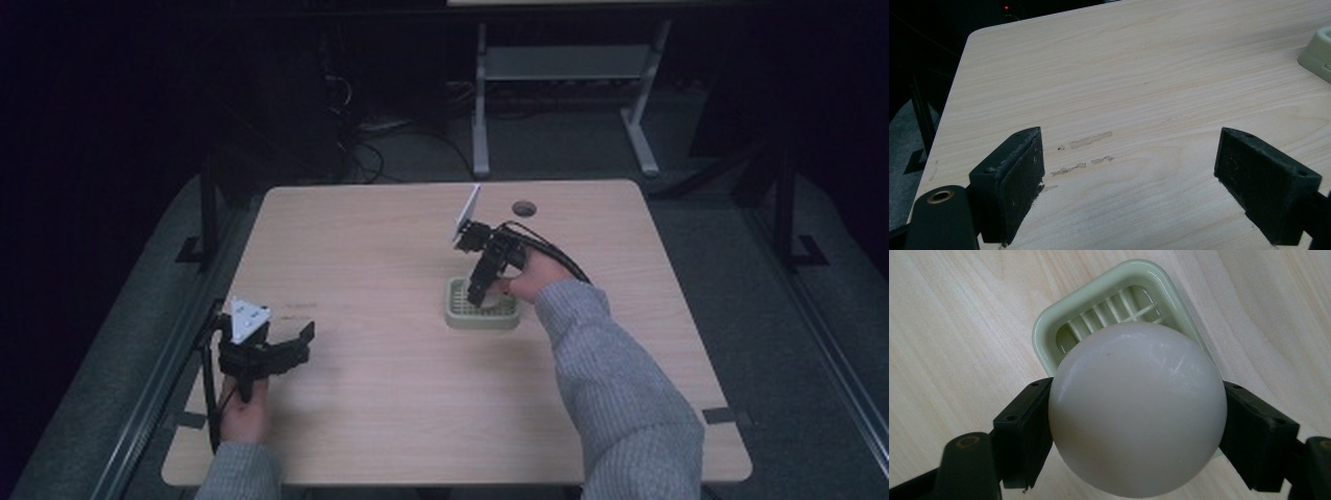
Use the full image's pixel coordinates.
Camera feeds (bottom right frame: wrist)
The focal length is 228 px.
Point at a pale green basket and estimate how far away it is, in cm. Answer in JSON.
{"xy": [1046, 336], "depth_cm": 12.7}
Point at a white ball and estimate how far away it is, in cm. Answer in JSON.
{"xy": [1135, 408], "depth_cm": 7.5}
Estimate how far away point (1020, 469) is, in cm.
6.9
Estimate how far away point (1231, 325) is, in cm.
14.9
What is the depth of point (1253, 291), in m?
0.14
